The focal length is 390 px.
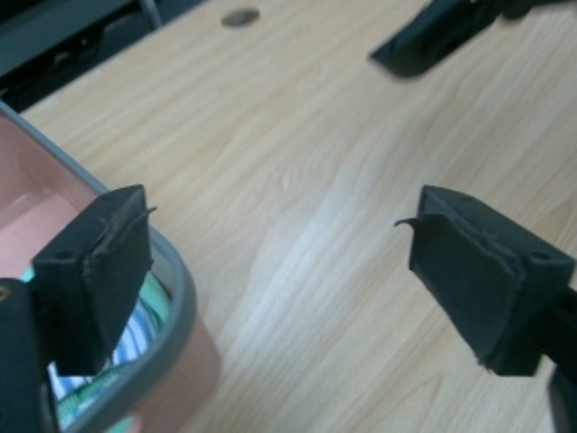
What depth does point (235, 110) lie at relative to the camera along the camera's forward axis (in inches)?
14.49

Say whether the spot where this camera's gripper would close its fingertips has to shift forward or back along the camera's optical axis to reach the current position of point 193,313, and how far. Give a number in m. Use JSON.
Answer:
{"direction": "forward", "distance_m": 0.041}

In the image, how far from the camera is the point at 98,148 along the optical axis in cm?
35.7

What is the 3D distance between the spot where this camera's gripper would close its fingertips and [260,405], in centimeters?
13.5

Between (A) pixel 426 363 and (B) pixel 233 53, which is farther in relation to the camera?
(B) pixel 233 53

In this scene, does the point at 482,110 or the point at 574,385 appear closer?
the point at 574,385

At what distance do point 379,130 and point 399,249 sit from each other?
4.53 inches

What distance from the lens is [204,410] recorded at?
0.672ft

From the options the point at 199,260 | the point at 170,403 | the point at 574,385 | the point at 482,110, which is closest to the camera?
the point at 574,385

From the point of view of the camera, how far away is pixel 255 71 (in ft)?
1.334

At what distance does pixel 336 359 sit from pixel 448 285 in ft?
0.444

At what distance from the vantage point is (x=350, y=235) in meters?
0.265

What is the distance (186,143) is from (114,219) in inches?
10.84

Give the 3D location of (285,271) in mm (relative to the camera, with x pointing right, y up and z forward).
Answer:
(-2, -35, 253)

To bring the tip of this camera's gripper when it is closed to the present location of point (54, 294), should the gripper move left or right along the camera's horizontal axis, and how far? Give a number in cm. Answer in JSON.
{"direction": "left", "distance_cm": 4.2}

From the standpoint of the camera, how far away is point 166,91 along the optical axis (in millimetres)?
405

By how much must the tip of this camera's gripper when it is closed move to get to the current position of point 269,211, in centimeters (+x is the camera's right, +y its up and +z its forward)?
(-1.4, 0.5, 17.3)

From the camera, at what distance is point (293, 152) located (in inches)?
12.65

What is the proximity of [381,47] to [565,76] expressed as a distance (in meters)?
0.264

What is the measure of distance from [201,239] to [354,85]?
0.205 meters

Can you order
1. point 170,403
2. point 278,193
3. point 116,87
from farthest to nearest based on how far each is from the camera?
point 116,87 > point 278,193 > point 170,403

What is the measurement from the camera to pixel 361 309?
0.761ft

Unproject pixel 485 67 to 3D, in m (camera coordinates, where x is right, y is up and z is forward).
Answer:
(0.172, 0.131, 0.359)

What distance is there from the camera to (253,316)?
0.236m

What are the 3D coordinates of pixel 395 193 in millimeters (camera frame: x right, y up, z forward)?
(74, 16, 282)

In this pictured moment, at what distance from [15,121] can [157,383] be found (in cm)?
22.0

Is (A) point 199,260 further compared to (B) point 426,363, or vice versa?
(A) point 199,260
